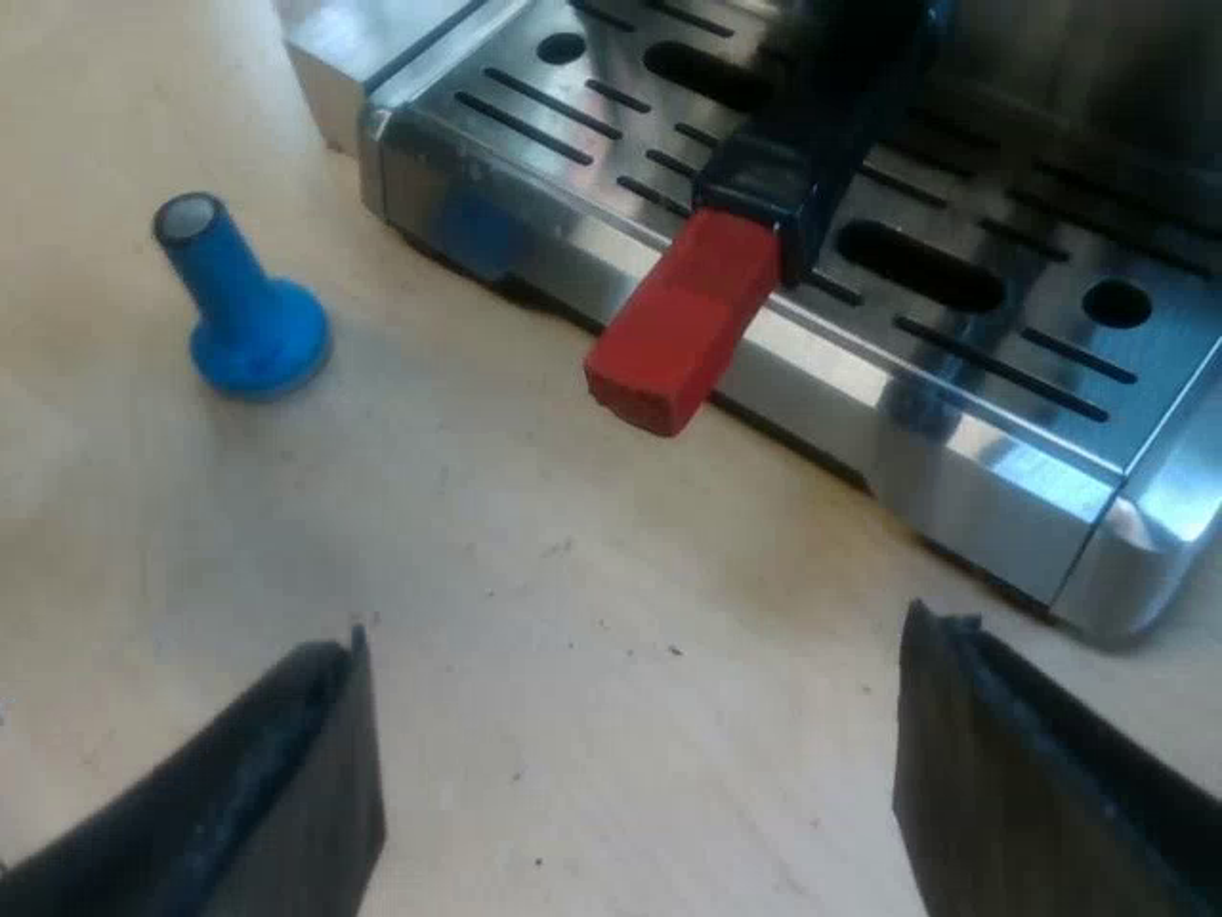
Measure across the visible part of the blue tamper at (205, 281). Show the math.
Physical span ≈ 7.2 cm
Edges: (153, 228), (302, 381)
Span in the image = √((302 - 153)² + (381 - 228)²) = 214 px
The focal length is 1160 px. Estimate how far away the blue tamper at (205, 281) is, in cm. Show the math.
Depth = focal length · physical span / span in the image = 1160 · 7.2 / 214 = 39.0 cm
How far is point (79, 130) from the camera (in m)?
0.53
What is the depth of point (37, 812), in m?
0.35
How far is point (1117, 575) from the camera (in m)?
0.31
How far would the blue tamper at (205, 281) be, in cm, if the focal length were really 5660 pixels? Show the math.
Depth = focal length · physical span / span in the image = 5660 · 7.2 / 214 = 190.4 cm
